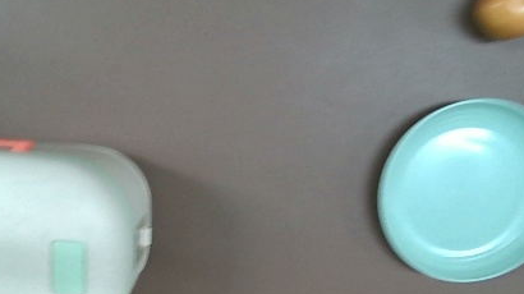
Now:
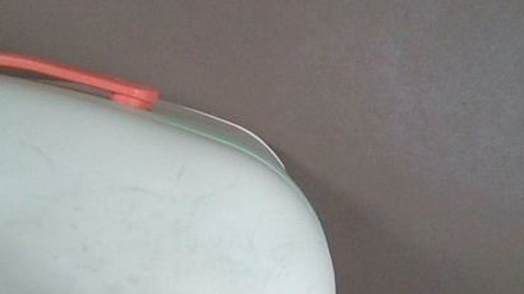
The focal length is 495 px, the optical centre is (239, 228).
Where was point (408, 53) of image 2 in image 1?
[197, 87]
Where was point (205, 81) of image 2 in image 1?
[87, 128]
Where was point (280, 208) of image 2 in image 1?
[78, 178]
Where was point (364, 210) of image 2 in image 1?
[198, 183]
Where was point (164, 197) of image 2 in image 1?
[29, 183]
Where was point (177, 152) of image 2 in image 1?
[32, 164]
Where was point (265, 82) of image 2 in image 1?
[120, 121]
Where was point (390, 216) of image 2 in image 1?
[215, 184]
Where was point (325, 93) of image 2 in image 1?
[156, 120]
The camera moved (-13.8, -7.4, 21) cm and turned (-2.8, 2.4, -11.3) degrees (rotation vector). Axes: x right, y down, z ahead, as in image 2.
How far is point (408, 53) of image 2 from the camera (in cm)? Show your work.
In image 1: (197, 87)
Lens distortion: small
Corrected for the turn = (197, 87) rotated by (2.8, -2.4, 11.3) degrees = (207, 52)
Disparity in x = 207 − 408 = -201 px
Pixels from centre = 207 − 239 = -32 px
Depth = (focal length × move right − pixels from centre × move ahead) ÷ disparity = (495 × (-13.8) − (-32) × 21) ÷ (-201) = (-6831 − (-672)) ÷ (-201) = -6159 ÷ (-201) = 30.6 cm
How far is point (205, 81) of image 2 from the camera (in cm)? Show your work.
In image 1: (87, 128)
Lens distortion: small
Corrected for the turn = (87, 128) rotated by (2.8, -2.4, 11.3) degrees = (88, 70)
Disparity in x = 88 − 205 = -117 px
Pixels from centre = 88 − 239 = -151 px
Depth = (focal length × move right − pixels from centre × move ahead) ÷ disparity = (495 × (-13.8) − (-151) × 21) ÷ (-117) = (-6831 − (-3171)) ÷ (-117) = -3660 ÷ (-117) = 31.3 cm
